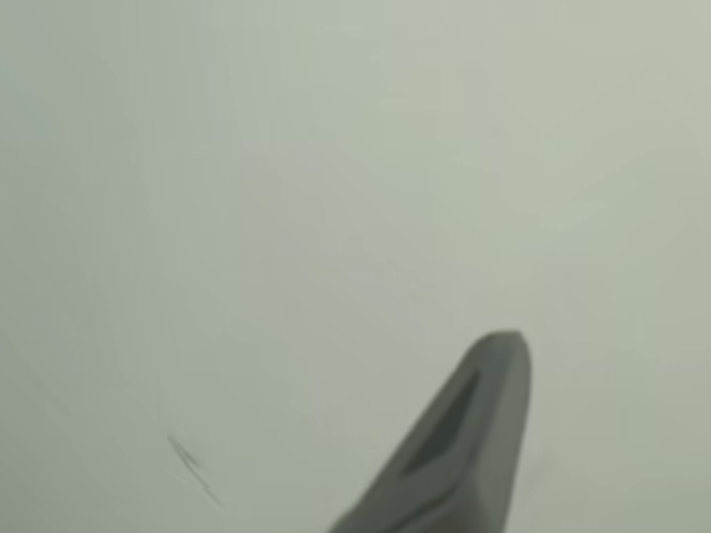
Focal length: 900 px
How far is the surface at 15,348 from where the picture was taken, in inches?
Close to 31.8 in.

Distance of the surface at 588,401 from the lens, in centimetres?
That's 64.6 cm.

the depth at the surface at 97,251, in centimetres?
I'd say 74.9 cm.

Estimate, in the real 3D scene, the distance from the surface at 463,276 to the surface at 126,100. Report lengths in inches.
9.8 in or so.

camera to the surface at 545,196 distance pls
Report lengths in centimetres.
I'd estimate 60.8 cm.

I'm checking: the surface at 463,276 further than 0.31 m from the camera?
Yes.

